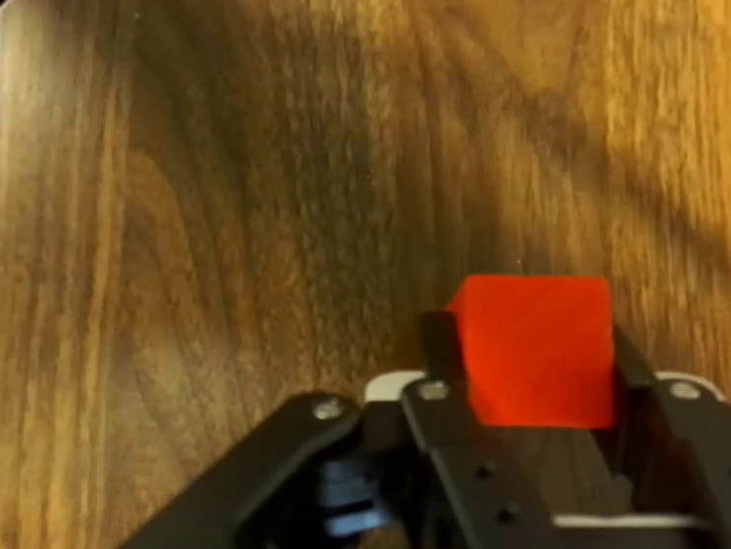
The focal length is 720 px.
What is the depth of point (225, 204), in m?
0.200
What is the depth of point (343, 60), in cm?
21.2
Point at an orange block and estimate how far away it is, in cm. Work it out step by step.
Pixel: (532, 320)
Edge pixels: (462, 351), (612, 351)
Span in the image = 612 - 462 = 150 px
Physical span ≈ 3.0 cm
Distance from the camera = focal length * physical span / span in the image = 720 * 3.0 / 150 = 14.4 cm
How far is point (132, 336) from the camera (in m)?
0.191
